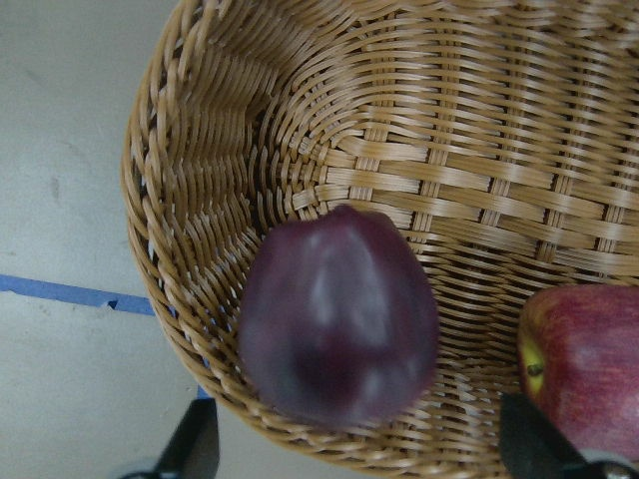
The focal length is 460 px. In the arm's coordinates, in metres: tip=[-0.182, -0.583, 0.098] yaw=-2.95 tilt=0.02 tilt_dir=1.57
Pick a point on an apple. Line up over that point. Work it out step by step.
Apple: at (337, 328)
Where the gripper would land: (353, 387)
Error right in the image ≈ -0.005 m
Error up in the image ≈ 0.023 m
Image right, in the arm's axes = (cos(yaw), sin(yaw)) = (cos(-2.95), sin(-2.95)) = (-0.982, -0.190)
Image up, in the arm's axes = (-sin(yaw), cos(yaw)) = (0.190, -0.982)
Move = error right × image right + error up × image up = -0.005 × (-0.982, -0.190) + 0.023 × (0.190, -0.982) = (0.009, -0.022) m
Target = tip + move = (-0.182, -0.583) + (0.009, -0.022) = (-0.173, -0.605) m
Length of the move = √(0.009² + (-0.022)²) = 0.024 m
Lined up before the move (within 0.02 m)? 0.024 ≥ 0.02, so no
